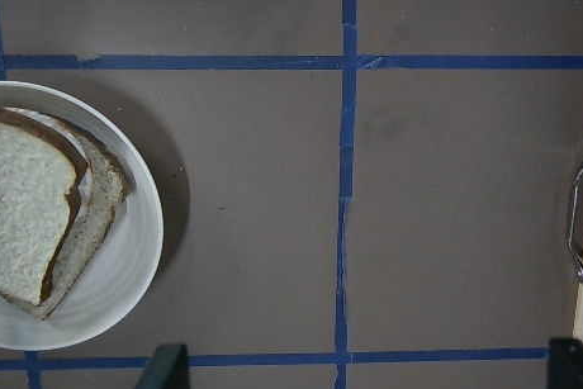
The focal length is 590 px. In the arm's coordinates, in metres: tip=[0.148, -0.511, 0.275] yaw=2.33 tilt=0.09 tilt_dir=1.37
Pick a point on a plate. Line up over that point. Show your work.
Plate: at (117, 278)
Going straight down, the gripper lands at: (318, 152)
Error right in the image ≈ -0.153 m
Error up in the image ≈ -0.090 m
Image right, in the arm's axes = (cos(yaw), sin(yaw)) = (cos(2.33), sin(2.33)) = (-0.688, 0.725)
Image up, in the arm's axes = (-sin(yaw), cos(yaw)) = (-0.725, -0.688)
Move = error right * image right + error up * image up = -0.153 * (-0.688, 0.725) + (-0.090) * (-0.725, -0.688) = (0.171, -0.049) m
Goal = tip + move = (0.148, -0.511) + (0.171, -0.049) = (0.319, -0.560) m
Distance to move = sqrt(0.171^2 + (-0.049)^2) = 0.178 m
Lined up before moving (within 0.02 m)? 0.178 >= 0.02, so no
